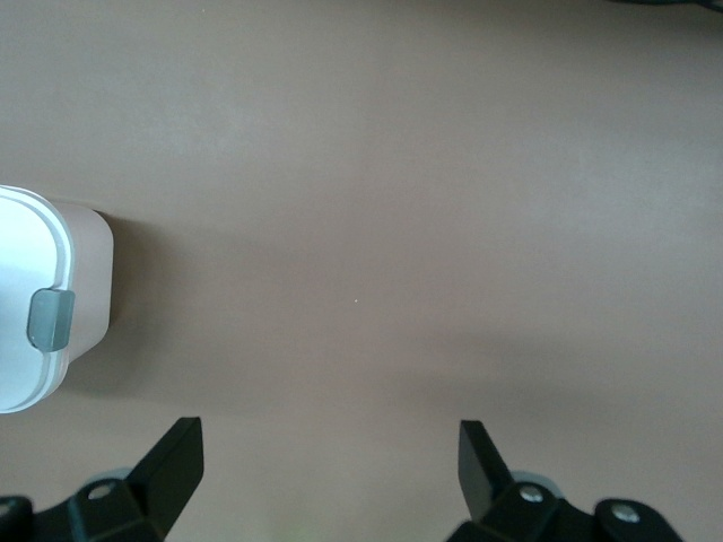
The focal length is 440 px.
To center the lid at pixel x=36, y=243 on the gripper's axis, what sideways and vertical motion is required? I need it in centimetres. Count right and up as positive.
-32.6, +5.7

Can you tell how far the lid at pixel x=36, y=243 is from the camera? I need it in centimetres.
44.9

